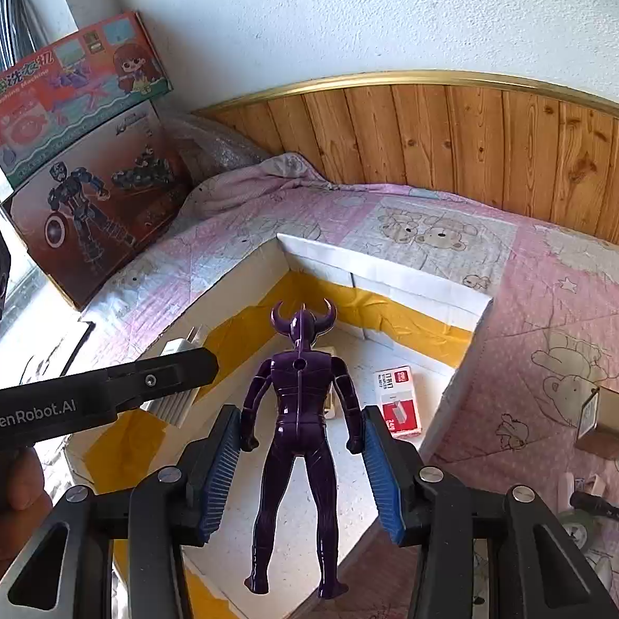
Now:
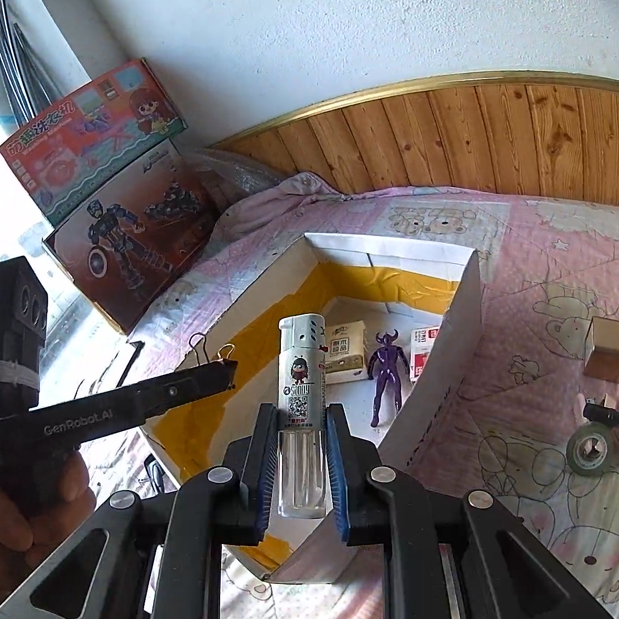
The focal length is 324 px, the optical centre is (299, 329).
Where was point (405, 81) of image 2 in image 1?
[423, 70]
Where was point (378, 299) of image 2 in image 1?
[355, 323]
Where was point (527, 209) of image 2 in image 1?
[535, 236]
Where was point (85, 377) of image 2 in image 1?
[33, 355]
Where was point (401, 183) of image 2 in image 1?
[397, 181]
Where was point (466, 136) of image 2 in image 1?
[480, 142]
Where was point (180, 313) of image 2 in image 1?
[135, 296]
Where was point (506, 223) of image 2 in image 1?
[510, 247]
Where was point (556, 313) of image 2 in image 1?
[556, 368]
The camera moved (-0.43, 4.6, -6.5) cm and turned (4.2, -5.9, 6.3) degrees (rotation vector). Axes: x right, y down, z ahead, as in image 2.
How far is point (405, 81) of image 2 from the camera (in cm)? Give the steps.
Same point in image 1: (423, 70)
Lens distortion: too large to triangulate
Depth by eye ≈ 42.6 cm
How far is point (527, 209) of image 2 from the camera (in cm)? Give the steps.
Same point in image 1: (535, 236)
Lens distortion: too large to triangulate
Depth by eye ≈ 42.1 cm
